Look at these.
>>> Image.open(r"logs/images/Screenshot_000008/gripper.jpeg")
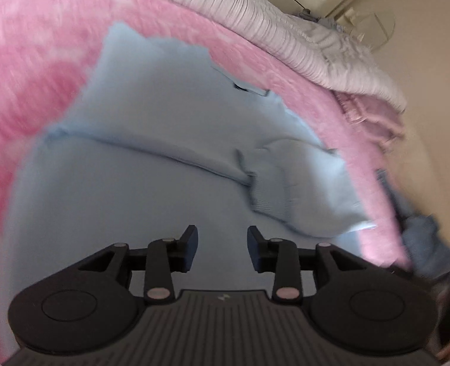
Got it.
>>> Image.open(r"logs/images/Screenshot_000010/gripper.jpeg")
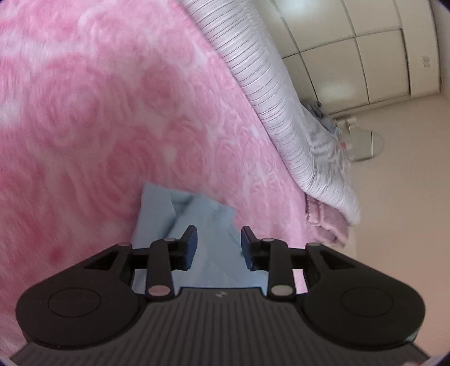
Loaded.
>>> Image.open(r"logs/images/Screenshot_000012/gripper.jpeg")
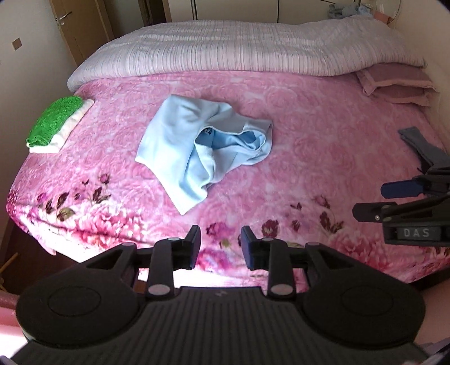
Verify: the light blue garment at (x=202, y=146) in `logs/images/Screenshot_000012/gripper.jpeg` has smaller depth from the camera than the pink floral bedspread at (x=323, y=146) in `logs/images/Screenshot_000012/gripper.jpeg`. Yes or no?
yes

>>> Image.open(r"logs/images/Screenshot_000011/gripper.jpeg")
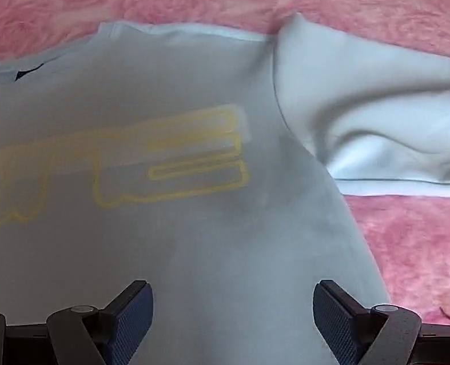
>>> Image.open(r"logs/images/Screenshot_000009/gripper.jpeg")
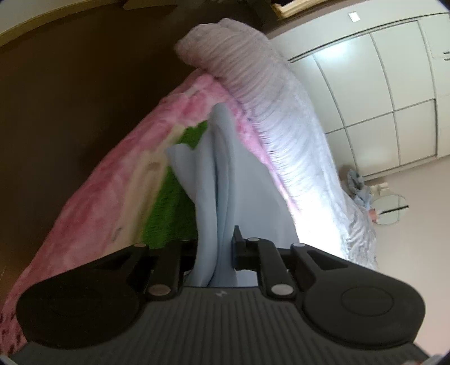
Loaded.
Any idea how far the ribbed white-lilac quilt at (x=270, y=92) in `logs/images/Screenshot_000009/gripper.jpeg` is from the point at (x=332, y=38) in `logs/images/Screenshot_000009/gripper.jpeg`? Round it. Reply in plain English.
Roughly 145 centimeters in a straight line.

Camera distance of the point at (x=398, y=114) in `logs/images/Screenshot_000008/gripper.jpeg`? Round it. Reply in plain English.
Maybe 80 centimeters.

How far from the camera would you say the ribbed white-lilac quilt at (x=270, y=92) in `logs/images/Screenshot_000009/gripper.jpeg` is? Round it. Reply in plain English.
Depth: 57 centimeters.

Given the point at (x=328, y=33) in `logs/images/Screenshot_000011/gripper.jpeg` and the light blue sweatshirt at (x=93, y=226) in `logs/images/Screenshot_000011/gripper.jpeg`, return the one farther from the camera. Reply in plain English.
It would be the point at (x=328, y=33) in `logs/images/Screenshot_000011/gripper.jpeg`.

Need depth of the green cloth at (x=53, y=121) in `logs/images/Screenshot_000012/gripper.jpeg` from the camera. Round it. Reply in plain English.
Around 65 centimeters.

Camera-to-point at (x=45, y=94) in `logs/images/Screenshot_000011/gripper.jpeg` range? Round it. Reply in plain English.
Depth: 34 centimeters.

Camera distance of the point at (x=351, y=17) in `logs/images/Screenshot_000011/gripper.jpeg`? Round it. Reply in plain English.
That's 38 centimeters.

